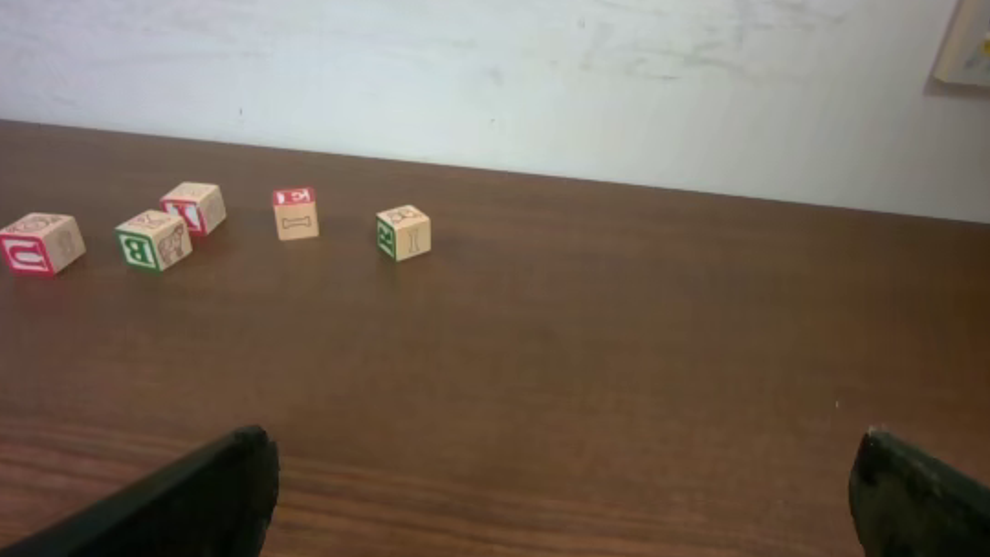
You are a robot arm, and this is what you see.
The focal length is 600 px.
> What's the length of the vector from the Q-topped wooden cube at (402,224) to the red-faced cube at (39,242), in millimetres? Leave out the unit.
234
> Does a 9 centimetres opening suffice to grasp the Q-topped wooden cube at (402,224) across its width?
Yes.
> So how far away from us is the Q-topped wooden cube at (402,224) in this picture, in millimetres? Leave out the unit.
447
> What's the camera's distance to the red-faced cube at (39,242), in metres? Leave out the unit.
0.39
